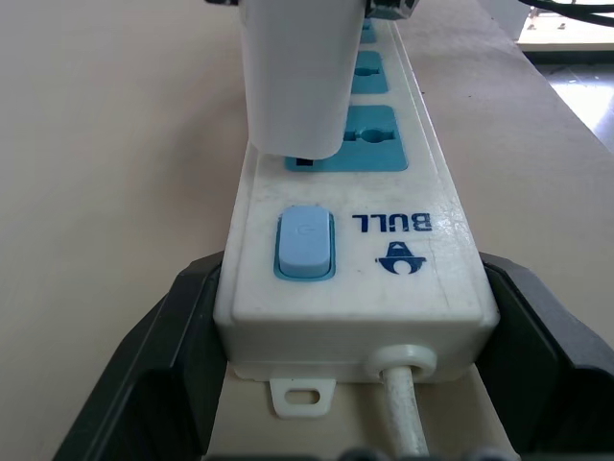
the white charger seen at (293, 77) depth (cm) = 7.6
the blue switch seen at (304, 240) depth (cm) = 8.2
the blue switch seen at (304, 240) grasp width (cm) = 1.2
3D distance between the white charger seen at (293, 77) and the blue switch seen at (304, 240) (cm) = 3.4
